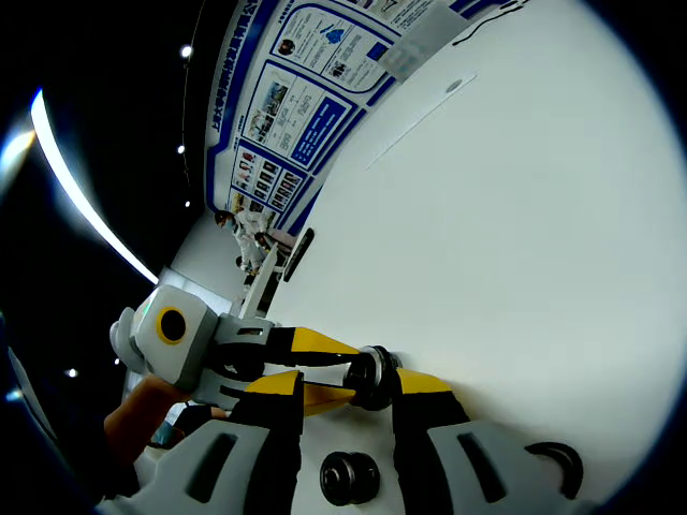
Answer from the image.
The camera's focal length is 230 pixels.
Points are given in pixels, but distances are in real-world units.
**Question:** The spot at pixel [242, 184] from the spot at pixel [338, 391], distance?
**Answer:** 3456 millimetres

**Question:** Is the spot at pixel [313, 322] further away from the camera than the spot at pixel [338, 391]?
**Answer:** yes

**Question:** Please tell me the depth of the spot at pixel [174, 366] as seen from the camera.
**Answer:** 112 millimetres

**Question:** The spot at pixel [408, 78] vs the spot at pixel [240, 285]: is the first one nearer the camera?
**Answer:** yes

